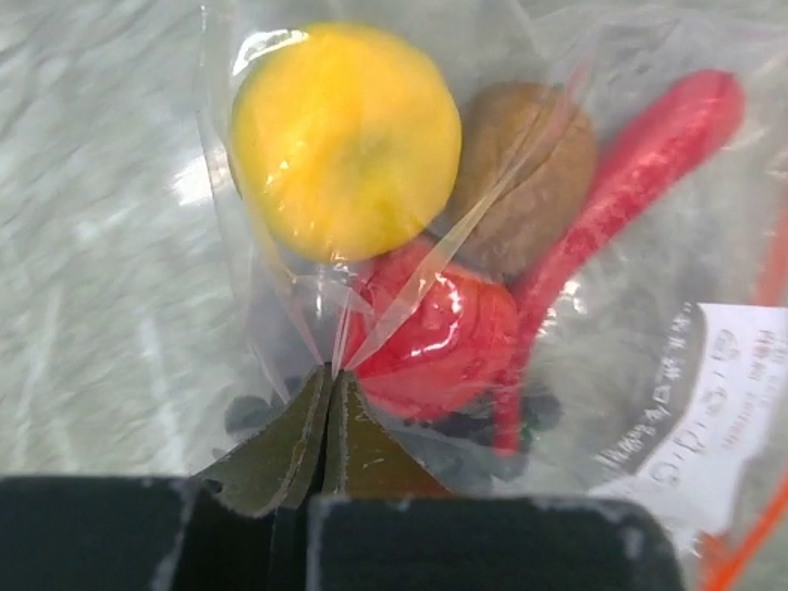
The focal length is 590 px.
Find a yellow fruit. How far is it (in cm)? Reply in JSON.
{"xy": [347, 127], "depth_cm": 17.3}
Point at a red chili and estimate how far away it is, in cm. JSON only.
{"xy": [696, 117], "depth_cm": 20.3}
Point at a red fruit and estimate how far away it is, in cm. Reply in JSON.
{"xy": [446, 353], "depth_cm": 19.9}
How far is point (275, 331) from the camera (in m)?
0.257
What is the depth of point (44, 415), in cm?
26.9
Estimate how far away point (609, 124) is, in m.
0.228
